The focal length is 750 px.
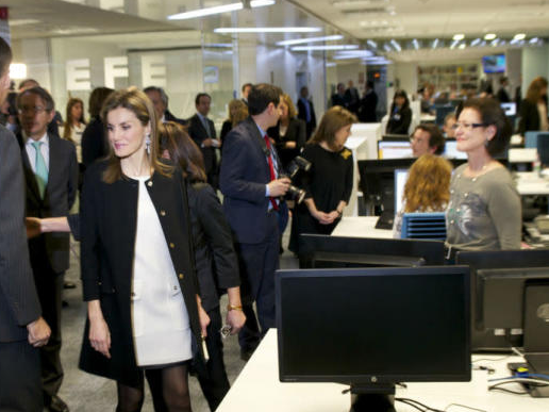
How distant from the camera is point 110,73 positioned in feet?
40.1

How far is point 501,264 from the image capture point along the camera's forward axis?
2.43m

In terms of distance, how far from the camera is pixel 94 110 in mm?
5646

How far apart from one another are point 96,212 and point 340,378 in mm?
1101

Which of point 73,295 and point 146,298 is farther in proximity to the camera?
point 73,295

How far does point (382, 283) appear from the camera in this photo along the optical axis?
2.10m

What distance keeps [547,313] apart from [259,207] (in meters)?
2.36

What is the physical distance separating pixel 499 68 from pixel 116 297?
29197mm

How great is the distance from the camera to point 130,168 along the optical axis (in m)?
2.67

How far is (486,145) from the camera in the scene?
129 inches

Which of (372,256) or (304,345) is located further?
(372,256)

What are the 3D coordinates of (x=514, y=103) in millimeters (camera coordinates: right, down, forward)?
(5359, -2275, 16748)

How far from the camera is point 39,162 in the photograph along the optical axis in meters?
4.16

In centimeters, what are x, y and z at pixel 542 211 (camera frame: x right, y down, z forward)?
(269, 5, 746)

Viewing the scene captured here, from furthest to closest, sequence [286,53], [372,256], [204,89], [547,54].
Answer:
[547,54] → [286,53] → [204,89] → [372,256]

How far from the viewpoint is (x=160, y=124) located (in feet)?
9.34

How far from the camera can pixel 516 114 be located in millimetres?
15128

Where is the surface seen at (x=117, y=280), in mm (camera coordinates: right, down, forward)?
(-550, 263, 2660)

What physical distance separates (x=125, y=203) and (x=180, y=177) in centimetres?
22

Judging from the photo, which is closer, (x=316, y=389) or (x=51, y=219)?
(x=316, y=389)

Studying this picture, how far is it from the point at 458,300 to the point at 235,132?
2654mm

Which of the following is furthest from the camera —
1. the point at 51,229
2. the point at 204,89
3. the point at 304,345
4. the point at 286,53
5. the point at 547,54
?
the point at 547,54

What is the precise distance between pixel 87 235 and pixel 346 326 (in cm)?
108
